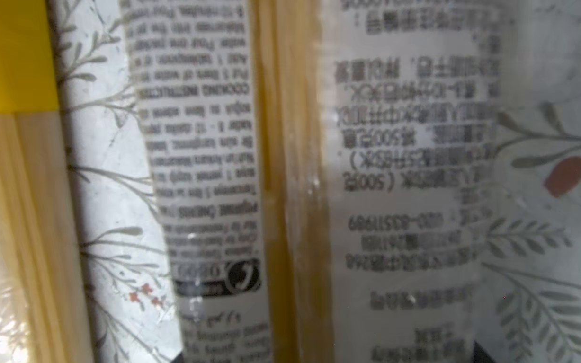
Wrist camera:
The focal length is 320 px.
Checking: how far is the spot at x=80, y=139 from my camera right now?
1. 59 millimeters
2. 114 millimeters
3. 221 millimeters
-> 2. 114 millimeters
Please give distance of the spot at x=15, y=208 from the spot at x=155, y=355.
1. 32 millimeters
2. 89 millimeters
3. 63 millimeters
4. 45 millimeters
-> 3. 63 millimeters
Depth reading at the spot at x=155, y=355?
1. 229 millimeters
2. 125 millimeters
-> 2. 125 millimeters
How far does the camera sit from the spot at x=134, y=351?
1. 127 millimeters
2. 79 millimeters
-> 1. 127 millimeters
depth from camera for the spot at x=86, y=18
1. 32 millimeters
2. 70 millimeters
3. 47 millimeters
4. 104 millimeters
-> 4. 104 millimeters
Can you tell how far the spot at x=15, y=208 is from the camera?
1. 103 millimeters
2. 193 millimeters
-> 1. 103 millimeters
The spot at x=126, y=76 vs the spot at x=537, y=63: is the first one farther from the camera?
1. No
2. Yes
-> 2. Yes
